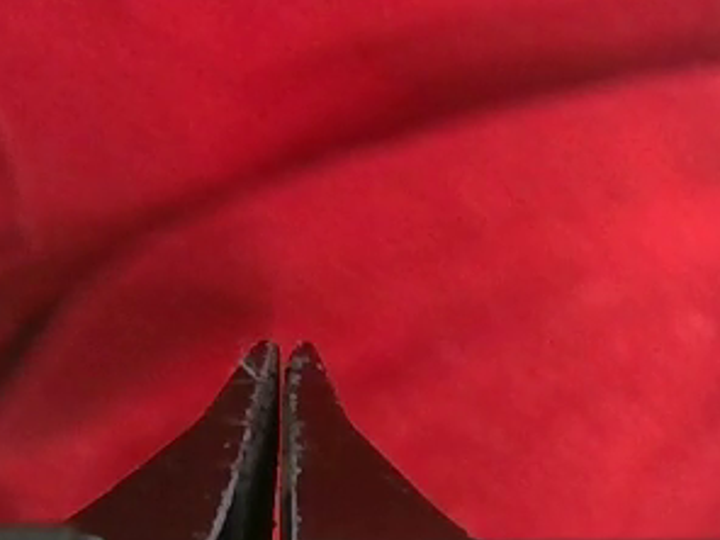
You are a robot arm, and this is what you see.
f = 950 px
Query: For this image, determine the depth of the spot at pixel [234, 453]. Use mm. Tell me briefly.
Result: 102 millimeters or so.
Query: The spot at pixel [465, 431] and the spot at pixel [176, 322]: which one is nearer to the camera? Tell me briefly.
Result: The spot at pixel [176, 322] sits closer.
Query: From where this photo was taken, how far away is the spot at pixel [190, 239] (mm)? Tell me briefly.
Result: I'd estimate 169 millimeters.
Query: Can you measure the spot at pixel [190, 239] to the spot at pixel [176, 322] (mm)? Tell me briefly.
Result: About 15 millimeters.
